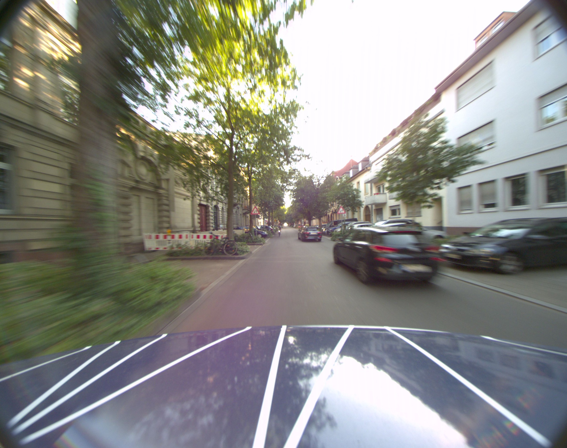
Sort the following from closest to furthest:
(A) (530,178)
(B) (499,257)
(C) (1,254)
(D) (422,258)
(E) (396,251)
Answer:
(D) (422,258)
(E) (396,251)
(B) (499,257)
(C) (1,254)
(A) (530,178)

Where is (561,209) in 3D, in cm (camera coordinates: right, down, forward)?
(1137, -68, 817)

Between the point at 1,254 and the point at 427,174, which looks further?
the point at 427,174

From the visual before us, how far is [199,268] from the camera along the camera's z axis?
8210 millimetres

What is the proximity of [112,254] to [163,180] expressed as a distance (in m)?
13.3

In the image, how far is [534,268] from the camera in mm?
5356

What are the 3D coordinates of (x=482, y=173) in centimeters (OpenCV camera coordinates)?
(1130, -298, 1135)

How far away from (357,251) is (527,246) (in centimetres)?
466

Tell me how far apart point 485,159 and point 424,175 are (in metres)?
4.89

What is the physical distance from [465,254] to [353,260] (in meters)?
3.46

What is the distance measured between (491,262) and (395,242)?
3498 mm

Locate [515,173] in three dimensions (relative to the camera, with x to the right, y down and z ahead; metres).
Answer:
(11.33, -2.60, 9.77)

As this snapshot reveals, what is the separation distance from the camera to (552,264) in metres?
5.38

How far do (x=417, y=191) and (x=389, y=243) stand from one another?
18.2 ft

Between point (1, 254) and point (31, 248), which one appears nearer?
point (1, 254)

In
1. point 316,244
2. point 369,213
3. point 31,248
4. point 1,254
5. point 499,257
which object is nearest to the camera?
point 499,257

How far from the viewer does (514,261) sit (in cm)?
540

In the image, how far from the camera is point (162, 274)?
13.2ft

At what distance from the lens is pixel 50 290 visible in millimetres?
3048

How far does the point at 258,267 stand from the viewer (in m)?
8.03

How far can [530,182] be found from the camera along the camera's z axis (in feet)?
30.1

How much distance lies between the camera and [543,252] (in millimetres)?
5312

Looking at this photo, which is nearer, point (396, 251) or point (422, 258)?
point (422, 258)
